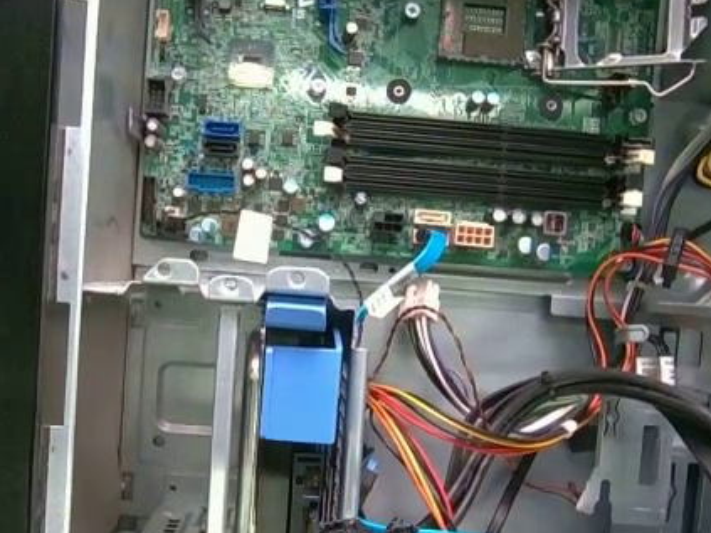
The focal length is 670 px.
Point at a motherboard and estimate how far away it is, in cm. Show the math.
Position in the image: (347, 89)
Edge pixels: (148, 66), (646, 89)
Size in the image = √((646 − 148)² + (89 − 66)²) = 499 px
Actual size ≈ 24.0 cm
Depth = focal length × actual size / size in the image = 670 × 24.0 / 499 = 32.2 cm
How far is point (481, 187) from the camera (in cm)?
31.6
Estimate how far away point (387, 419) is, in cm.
28.0
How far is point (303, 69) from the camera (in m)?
0.315
